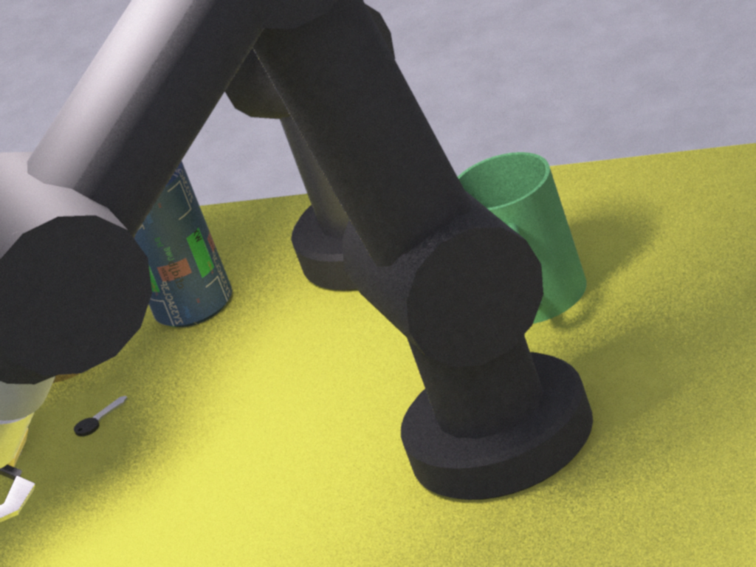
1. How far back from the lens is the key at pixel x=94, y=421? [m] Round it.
Roughly 2.3 m from the viewpoint.
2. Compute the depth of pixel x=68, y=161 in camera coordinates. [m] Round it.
Approximately 1.8 m.
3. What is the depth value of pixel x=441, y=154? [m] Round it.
Maybe 2.0 m.
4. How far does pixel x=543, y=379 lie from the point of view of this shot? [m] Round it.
2.1 m from the camera.
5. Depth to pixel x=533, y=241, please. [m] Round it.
Close to 2.2 m.
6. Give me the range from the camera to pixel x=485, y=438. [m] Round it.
2.1 m, roughly.
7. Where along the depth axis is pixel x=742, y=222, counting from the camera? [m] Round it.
Approximately 2.3 m.
